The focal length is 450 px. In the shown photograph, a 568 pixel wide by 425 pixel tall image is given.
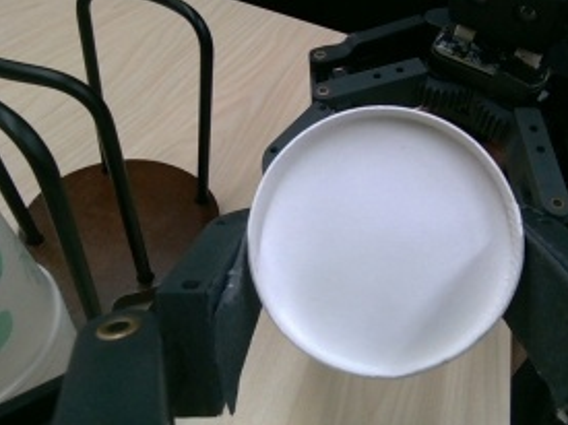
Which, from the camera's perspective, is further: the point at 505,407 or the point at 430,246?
the point at 505,407

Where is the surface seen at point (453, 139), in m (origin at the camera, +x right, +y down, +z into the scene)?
(0.033, -0.014, 0.084)

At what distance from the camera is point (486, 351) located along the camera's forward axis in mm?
245

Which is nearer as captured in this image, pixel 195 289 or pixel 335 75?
pixel 195 289

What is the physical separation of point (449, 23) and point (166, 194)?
192 millimetres

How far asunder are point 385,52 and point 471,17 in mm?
38

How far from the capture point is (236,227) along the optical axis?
0.095 m

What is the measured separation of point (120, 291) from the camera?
239 millimetres

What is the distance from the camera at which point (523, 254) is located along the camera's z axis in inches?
3.12

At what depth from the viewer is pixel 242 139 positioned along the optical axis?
359 millimetres

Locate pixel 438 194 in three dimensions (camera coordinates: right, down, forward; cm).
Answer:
(3.0, -0.3, 8.4)

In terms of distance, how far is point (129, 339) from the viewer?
67mm

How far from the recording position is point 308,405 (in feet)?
0.712

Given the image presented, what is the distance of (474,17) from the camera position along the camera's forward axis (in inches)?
6.47

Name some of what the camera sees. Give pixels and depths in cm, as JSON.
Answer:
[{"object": "white bottom disc", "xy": [385, 238], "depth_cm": 8.5}]

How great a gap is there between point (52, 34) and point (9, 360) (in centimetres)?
37.4

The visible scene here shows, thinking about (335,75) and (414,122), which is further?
(335,75)
